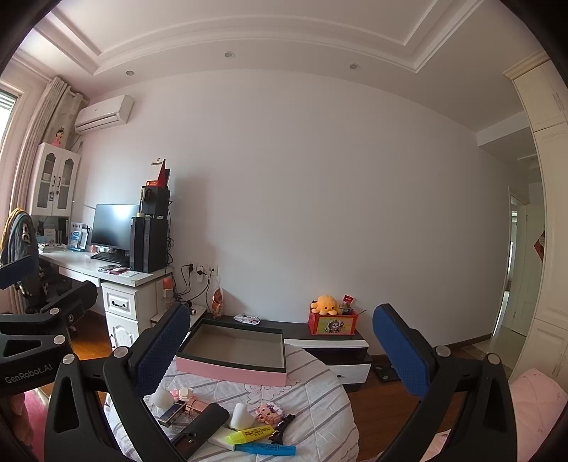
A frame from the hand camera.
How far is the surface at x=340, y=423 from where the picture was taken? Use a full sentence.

Looking through the camera, the surface at x=340, y=423 is about 0.33 m away.

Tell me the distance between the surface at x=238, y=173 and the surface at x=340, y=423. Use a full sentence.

The Euclidean distance from the surface at x=238, y=173 to the surface at x=340, y=423 measures 1.62 m.

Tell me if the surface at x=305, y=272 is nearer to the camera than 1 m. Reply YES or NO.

NO

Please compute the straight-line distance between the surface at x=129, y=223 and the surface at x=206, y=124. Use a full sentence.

A string stretched from the surface at x=129, y=223 to the surface at x=206, y=124 would measure 1.03 m.

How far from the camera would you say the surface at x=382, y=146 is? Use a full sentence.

As far as I can tell, the surface at x=382, y=146 is 1.63 m from the camera.

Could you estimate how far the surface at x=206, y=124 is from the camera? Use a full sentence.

The image puts the surface at x=206, y=124 at a depth of 1.58 m.

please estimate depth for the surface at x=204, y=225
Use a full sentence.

Seen from the camera, the surface at x=204, y=225 lies at a depth of 1.60 m.

